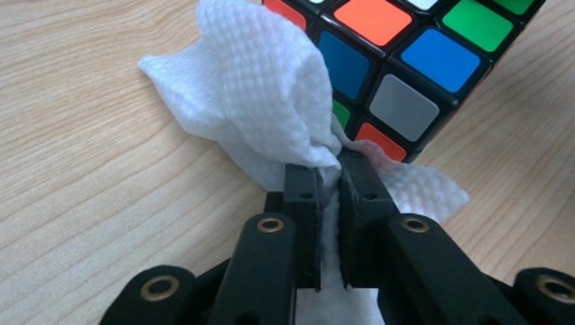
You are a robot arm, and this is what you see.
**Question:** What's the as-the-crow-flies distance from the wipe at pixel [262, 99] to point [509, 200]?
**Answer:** 10.6 cm

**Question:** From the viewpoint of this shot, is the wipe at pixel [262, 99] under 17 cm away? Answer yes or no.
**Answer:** yes

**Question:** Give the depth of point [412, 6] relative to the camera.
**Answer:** 8.0 cm

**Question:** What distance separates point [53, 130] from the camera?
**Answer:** 11.7 cm

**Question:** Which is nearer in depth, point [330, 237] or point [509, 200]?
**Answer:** point [330, 237]

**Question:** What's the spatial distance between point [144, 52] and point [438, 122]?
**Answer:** 12.1 cm

